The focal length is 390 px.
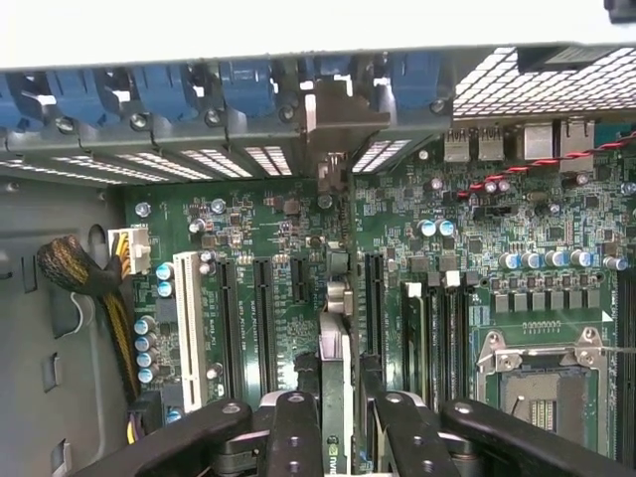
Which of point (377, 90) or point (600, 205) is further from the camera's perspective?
point (600, 205)

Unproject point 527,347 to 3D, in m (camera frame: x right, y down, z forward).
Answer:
(0.119, 0.059, 0.219)

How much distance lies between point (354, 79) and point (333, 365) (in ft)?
0.30

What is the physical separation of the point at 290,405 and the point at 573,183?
19.8 cm

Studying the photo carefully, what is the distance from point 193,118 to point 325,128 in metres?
0.04

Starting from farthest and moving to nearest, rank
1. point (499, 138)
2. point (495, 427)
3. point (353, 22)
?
point (499, 138) > point (495, 427) > point (353, 22)

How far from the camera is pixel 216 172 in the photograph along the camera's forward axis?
0.18 m

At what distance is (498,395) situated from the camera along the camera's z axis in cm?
22.1

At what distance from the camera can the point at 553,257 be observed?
8.51 inches

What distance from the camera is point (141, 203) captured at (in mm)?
214

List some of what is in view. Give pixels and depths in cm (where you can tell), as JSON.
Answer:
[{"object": "gpu", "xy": [336, 329]}, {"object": "motherboard", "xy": [517, 218], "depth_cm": 21.6}]

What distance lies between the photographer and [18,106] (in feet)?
0.31

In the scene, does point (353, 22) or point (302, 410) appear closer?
point (353, 22)

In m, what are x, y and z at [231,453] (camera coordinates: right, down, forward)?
(-0.021, 0.051, 0.094)

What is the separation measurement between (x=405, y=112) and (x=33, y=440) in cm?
17.8

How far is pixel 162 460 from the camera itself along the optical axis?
0.08 meters

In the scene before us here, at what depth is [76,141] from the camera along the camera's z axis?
10.6 cm

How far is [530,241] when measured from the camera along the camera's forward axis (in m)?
0.22
